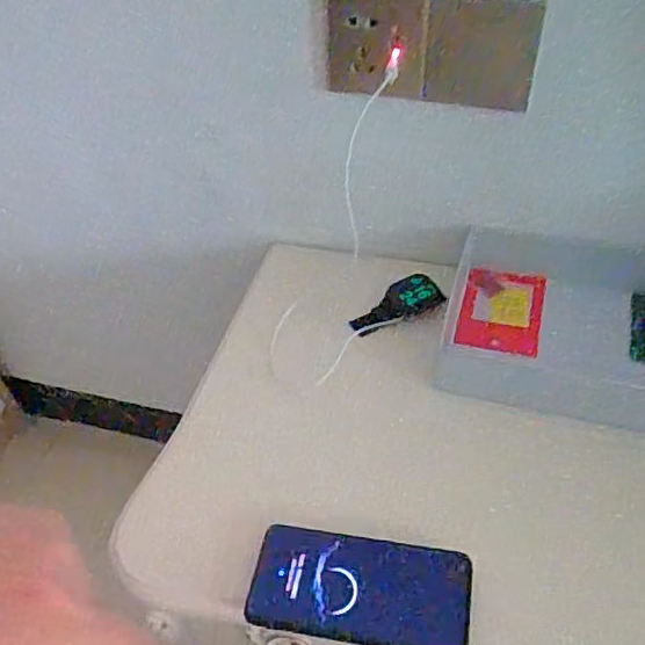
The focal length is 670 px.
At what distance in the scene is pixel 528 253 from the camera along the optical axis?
63.7 cm

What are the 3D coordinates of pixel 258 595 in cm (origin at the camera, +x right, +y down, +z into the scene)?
(-4.2, 18.0, 44.5)

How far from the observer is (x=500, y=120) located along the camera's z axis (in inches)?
21.67

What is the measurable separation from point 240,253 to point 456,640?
408mm

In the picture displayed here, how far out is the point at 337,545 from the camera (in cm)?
46.5

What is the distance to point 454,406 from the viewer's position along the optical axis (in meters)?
0.592

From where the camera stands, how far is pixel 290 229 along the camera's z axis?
2.160ft

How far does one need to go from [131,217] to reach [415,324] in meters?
0.312

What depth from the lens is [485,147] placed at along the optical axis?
0.574 m

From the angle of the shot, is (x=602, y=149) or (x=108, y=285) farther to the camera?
(x=108, y=285)

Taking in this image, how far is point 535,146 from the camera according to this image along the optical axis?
0.565 meters

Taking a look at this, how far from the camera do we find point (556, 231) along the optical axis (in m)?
0.616

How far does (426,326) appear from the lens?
603 millimetres

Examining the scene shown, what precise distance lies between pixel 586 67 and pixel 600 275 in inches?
7.94

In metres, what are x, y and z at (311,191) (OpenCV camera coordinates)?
(-0.010, -0.122, 0.630)

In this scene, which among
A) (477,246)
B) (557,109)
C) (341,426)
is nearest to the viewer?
(557,109)

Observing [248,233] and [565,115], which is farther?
[248,233]

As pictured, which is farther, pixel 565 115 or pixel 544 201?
pixel 544 201

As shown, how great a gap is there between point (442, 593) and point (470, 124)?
364 mm

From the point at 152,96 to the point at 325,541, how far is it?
0.358 m

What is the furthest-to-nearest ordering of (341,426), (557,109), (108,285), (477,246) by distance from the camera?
(108,285), (477,246), (341,426), (557,109)

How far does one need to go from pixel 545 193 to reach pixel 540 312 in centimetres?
10.9

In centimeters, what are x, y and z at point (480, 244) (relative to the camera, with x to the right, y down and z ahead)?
(15.1, -7.5, 64.4)
